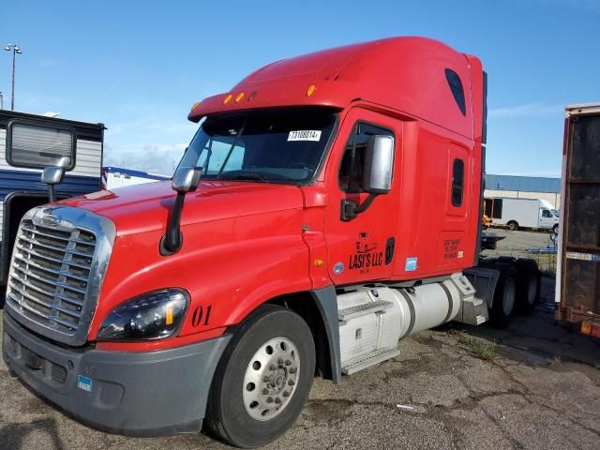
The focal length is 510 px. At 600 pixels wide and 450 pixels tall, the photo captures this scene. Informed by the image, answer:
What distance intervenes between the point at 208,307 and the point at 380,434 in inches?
71.4

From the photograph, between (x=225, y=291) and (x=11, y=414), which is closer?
(x=225, y=291)

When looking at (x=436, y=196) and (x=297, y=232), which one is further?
(x=436, y=196)

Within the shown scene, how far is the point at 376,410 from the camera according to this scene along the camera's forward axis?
4.42 metres

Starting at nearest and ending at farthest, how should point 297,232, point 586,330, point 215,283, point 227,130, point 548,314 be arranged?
point 215,283 → point 297,232 → point 227,130 → point 586,330 → point 548,314

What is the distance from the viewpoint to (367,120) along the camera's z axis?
4.54m

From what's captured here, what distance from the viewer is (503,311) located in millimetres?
7676

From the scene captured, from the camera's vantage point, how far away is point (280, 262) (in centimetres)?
369

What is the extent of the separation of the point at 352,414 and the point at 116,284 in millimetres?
2332

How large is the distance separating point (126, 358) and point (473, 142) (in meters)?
5.01

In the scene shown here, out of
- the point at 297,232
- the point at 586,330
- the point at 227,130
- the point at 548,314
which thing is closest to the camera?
the point at 297,232

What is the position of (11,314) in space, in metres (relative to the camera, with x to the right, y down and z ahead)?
(-2.14, 0.67, 3.78)

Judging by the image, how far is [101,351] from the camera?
3.09 m

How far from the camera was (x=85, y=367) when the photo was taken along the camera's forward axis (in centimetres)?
309

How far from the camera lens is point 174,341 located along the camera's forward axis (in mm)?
3117

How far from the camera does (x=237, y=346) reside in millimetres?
3393

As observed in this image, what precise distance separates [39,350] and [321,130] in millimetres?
2662

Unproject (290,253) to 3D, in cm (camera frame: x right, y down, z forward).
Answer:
(-7, 21, 380)

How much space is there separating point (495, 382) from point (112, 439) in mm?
3765

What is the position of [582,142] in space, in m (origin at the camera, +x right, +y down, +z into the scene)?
(3.27, -0.95, 5.87)

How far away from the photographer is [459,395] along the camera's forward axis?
489cm

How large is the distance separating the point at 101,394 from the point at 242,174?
211cm

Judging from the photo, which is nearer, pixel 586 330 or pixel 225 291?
pixel 225 291
